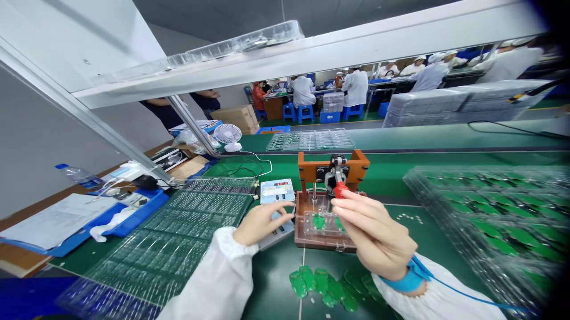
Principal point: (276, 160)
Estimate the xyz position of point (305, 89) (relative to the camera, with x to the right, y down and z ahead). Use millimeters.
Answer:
(608, -2001, 2969)

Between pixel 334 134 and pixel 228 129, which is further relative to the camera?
pixel 334 134

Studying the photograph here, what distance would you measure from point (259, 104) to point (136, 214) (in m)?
4.21

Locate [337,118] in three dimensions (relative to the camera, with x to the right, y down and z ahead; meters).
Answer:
(1.372, -1.265, 3.173)

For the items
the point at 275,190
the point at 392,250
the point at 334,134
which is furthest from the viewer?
the point at 334,134

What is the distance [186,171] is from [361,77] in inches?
133.10

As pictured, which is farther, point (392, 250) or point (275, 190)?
point (275, 190)

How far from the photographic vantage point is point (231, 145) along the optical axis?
94.4 centimetres

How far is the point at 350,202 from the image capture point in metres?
0.15

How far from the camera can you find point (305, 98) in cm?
306.6

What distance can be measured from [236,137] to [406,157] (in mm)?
888

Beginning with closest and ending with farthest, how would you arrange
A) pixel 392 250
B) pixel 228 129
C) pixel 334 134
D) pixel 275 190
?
pixel 392 250 → pixel 275 190 → pixel 228 129 → pixel 334 134

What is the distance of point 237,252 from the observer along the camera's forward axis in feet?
0.79

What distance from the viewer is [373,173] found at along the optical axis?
0.59 meters

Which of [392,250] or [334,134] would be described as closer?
[392,250]

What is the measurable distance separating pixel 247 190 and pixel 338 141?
2.084 feet

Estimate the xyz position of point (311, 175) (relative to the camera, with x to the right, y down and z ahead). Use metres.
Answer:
(0.068, 0.040, 0.278)

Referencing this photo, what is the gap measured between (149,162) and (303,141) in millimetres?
781

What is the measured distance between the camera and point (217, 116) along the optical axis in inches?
82.26

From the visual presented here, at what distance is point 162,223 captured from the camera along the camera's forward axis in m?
0.48

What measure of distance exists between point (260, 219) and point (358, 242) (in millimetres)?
184

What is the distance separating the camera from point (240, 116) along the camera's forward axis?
6.422 ft

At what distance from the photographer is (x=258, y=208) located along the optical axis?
0.988ft
